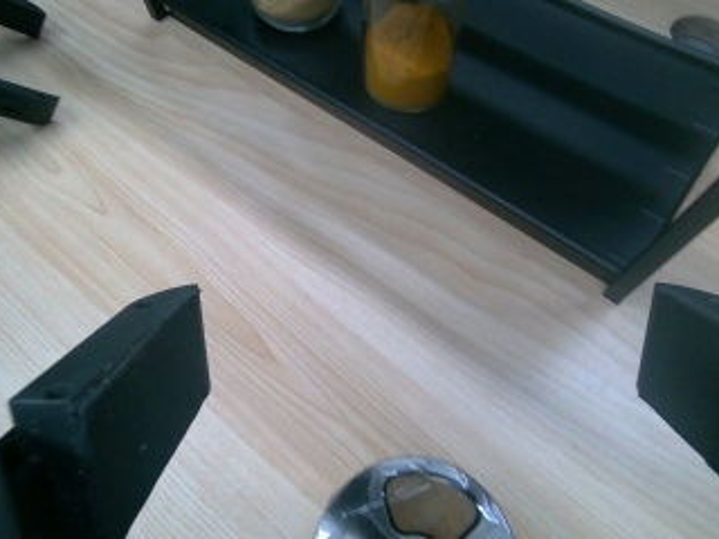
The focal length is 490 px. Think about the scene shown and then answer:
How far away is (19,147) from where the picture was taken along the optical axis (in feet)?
1.128

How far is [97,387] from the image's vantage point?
63mm

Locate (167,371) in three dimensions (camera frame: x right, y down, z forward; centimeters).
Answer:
(-3.1, 1.7, 8.0)

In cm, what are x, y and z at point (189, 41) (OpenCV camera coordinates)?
(-13.5, -18.2, 39.3)

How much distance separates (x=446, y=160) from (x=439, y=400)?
0.499 ft

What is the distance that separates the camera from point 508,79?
0.348 m

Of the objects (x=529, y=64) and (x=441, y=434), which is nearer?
(x=441, y=434)

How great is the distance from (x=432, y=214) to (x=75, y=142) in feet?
0.828

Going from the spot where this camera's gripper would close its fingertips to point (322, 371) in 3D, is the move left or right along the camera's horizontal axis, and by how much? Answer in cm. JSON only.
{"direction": "left", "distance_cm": 3.2}

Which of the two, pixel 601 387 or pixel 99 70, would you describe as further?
pixel 99 70

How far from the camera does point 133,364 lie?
0.229 ft

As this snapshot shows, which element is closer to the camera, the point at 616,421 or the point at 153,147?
the point at 616,421

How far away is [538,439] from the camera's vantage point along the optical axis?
0.245m

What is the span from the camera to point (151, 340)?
75mm

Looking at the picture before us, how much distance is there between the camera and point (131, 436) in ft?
0.228

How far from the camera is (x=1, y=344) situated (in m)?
0.276

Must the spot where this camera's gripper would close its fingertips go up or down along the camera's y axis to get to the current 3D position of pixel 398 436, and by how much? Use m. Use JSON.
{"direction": "down", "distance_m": 0.079}

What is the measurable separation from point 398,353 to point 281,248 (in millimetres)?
97

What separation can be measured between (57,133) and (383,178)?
0.233 m

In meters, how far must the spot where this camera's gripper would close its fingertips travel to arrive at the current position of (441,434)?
0.159

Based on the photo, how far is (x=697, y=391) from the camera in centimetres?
8.1

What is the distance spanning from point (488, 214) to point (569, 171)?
0.193ft

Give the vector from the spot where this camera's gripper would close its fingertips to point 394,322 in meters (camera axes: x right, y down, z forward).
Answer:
(0.008, 0.023, 0.164)

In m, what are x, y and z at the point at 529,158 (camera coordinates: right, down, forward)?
(0.110, -0.072, 0.314)

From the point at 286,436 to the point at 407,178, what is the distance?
0.178 meters
